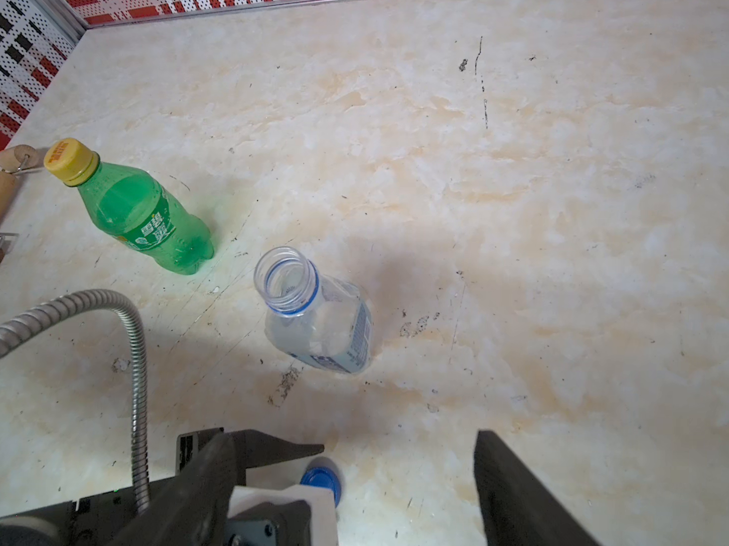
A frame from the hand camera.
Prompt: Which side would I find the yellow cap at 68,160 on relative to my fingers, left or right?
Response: For the yellow cap at 68,160, it's left.

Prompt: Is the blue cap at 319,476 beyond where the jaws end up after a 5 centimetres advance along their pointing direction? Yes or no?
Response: Yes.

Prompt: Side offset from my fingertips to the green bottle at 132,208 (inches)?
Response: Maybe 7.7 inches left.

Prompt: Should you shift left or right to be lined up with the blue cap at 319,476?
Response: Going by the photo, left.

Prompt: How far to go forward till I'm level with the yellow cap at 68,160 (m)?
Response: The yellow cap at 68,160 is 0.192 metres ahead.

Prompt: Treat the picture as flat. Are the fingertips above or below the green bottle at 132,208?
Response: The fingertips appear below the green bottle at 132,208 in the picture.

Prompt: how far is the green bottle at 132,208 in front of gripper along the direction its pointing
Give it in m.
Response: 0.217 metres more.

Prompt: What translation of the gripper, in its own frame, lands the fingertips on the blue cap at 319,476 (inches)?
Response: Go 1.2 inches left, 6.8 inches down and 4.3 inches forward.

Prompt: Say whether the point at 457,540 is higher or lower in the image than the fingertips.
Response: In the image, the point at 457,540 appears lower than the fingertips.

